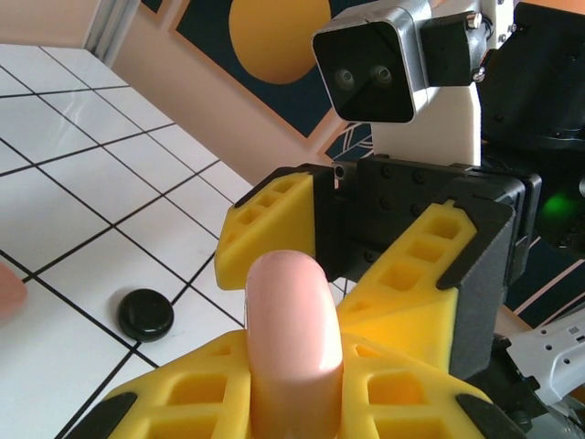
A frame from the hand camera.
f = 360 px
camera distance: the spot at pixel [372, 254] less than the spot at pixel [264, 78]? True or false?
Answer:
True.
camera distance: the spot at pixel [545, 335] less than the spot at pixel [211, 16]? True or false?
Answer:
True.
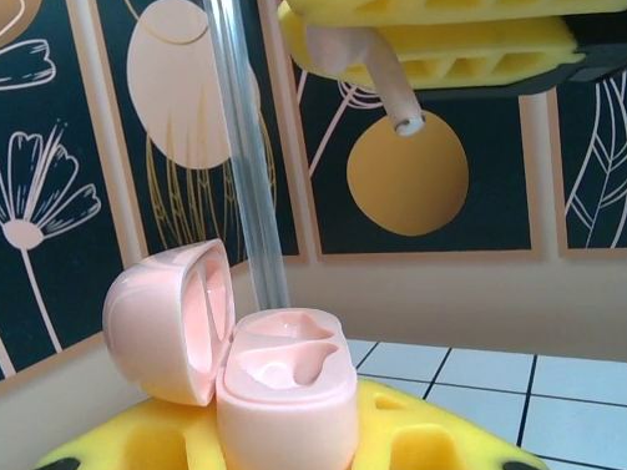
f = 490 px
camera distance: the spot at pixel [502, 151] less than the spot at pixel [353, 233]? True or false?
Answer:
True.
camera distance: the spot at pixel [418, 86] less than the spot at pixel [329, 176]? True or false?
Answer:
True.
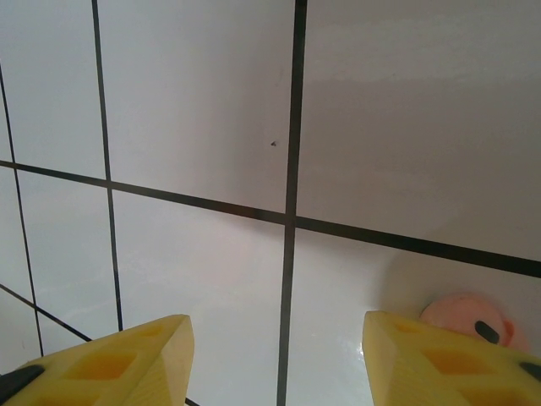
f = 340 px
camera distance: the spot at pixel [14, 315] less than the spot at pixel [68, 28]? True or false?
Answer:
False.
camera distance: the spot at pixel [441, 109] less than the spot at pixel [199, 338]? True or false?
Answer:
True.
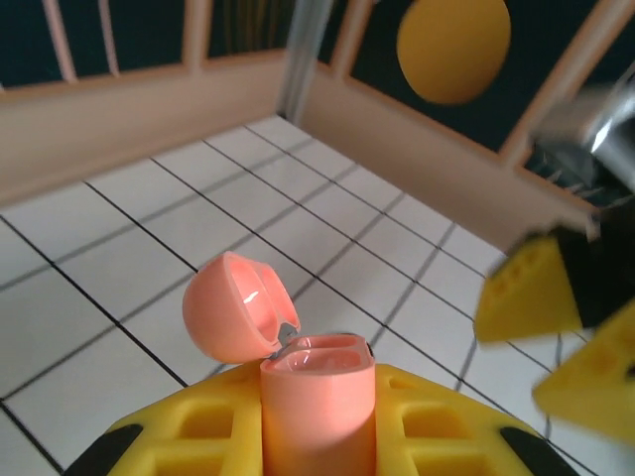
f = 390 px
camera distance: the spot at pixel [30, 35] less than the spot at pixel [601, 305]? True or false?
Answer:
False.
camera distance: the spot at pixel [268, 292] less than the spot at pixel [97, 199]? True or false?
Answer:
True.
